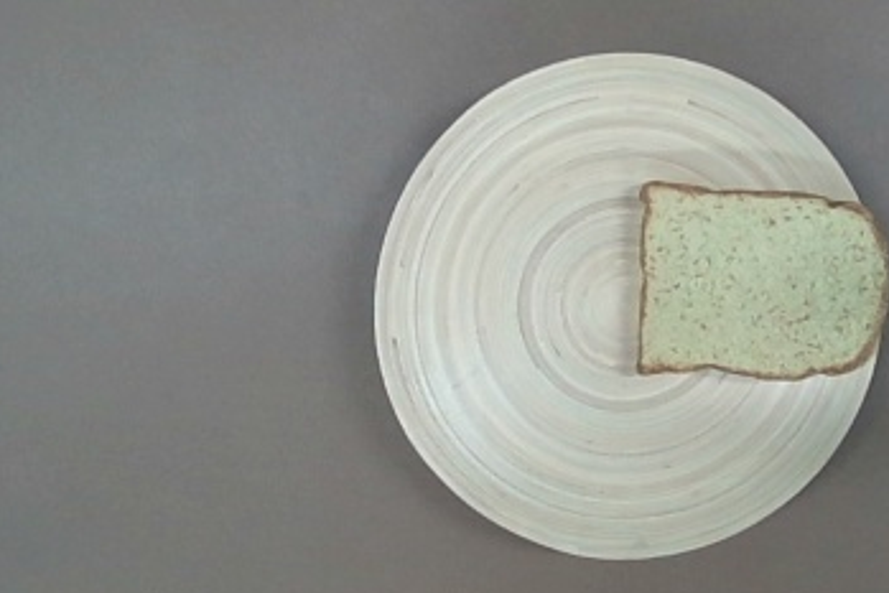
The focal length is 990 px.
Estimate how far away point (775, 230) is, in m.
0.575
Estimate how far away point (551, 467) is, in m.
0.611
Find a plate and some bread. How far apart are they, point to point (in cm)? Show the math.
Plate: at (523, 398), depth ≈ 61.3 cm
Bread: at (765, 283), depth ≈ 58.1 cm
Offset in the image plane ≈ 16.0 cm
Depth offset = 61.3 - 58.1 = 3.2 cm
Distance = √(offset in the image plane² + depth offset²) = √(16.0² + 3.2²) = 16.3 cm
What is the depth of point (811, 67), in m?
0.616
